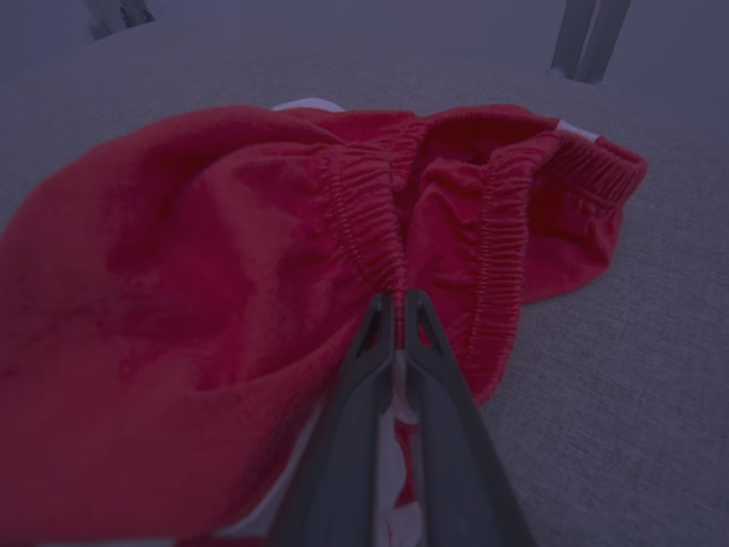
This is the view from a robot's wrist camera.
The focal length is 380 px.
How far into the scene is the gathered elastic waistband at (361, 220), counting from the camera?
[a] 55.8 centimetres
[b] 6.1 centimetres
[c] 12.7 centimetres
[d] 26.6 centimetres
[c]

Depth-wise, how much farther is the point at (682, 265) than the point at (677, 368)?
2.5 centimetres

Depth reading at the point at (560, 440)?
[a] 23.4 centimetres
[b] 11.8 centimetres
[b]

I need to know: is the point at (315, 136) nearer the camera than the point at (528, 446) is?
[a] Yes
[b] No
[b]

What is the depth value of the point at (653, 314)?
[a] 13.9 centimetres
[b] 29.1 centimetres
[a]

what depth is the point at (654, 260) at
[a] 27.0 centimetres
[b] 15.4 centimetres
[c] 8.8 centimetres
[b]

